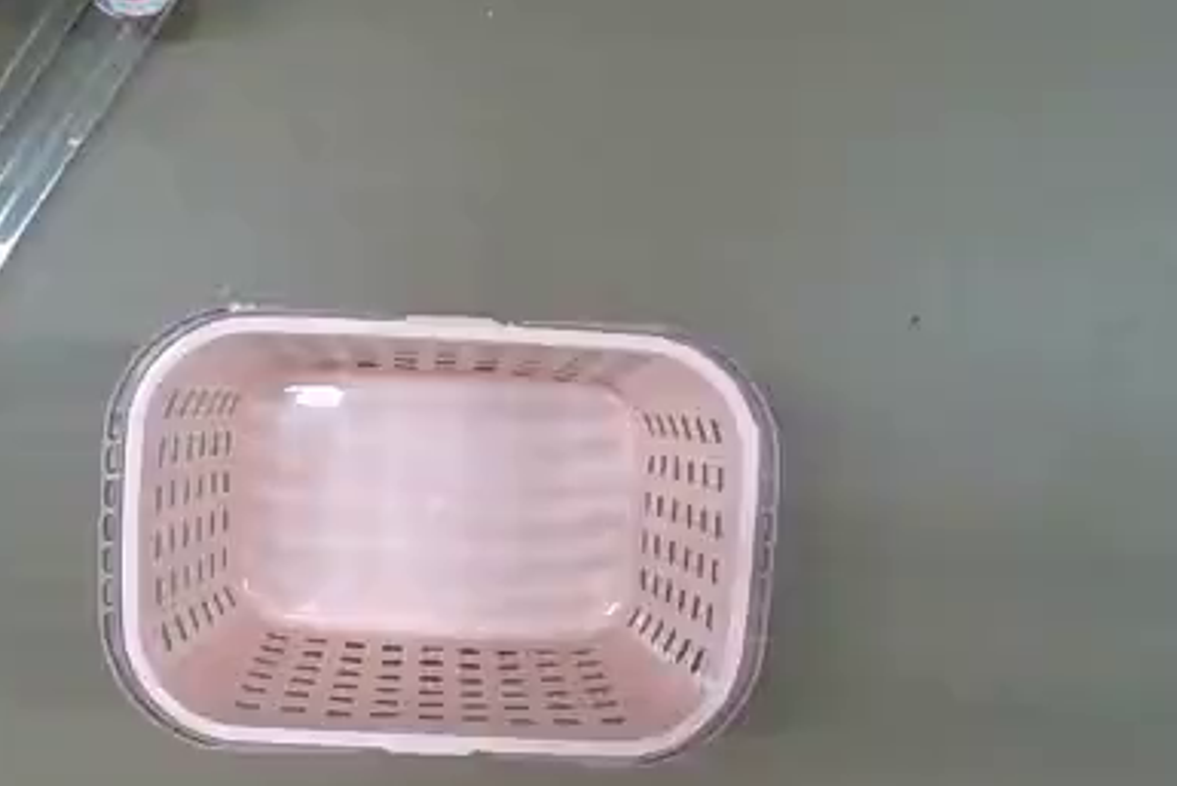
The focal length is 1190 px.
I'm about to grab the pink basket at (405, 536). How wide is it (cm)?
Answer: 19.7 centimetres
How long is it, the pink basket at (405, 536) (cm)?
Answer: 29.7 centimetres
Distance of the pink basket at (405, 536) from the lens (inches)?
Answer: 27.6 inches
